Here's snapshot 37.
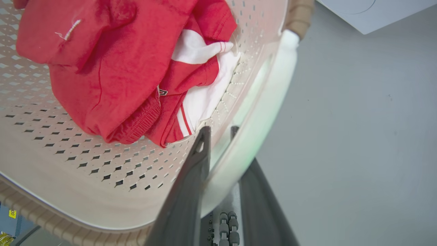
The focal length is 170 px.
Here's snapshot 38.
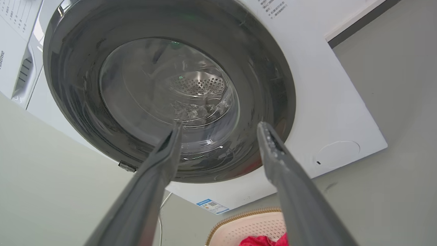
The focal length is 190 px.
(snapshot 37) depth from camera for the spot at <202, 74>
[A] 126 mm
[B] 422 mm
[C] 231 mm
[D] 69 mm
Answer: C
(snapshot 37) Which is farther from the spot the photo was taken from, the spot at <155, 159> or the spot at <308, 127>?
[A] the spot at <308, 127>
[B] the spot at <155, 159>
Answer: A
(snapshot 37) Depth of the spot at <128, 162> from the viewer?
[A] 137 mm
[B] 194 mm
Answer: B
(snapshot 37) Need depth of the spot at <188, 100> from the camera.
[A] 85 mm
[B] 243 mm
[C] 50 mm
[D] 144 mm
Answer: B
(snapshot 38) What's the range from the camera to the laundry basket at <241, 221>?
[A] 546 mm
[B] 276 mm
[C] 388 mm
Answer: A
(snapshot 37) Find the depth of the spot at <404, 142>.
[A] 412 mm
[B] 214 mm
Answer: A
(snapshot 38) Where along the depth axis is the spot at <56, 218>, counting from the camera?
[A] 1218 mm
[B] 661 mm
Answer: A
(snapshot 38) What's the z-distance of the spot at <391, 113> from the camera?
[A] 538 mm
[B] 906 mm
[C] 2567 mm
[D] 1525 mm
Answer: A
